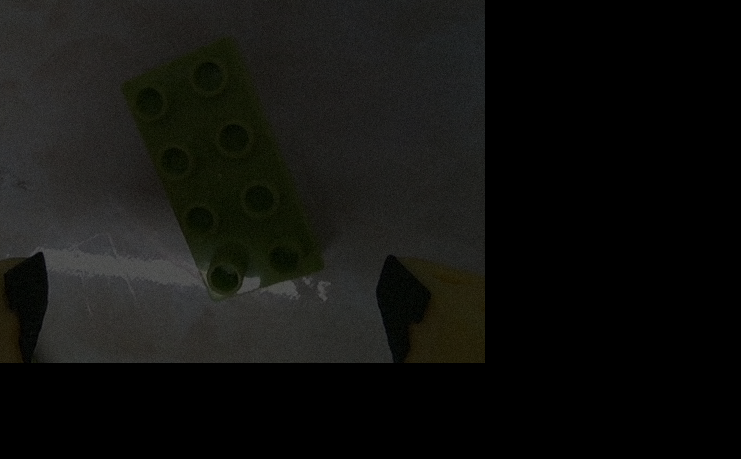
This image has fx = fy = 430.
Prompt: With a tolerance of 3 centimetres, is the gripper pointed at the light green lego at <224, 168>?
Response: yes

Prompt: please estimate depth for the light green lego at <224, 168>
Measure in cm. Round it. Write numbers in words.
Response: eleven centimetres

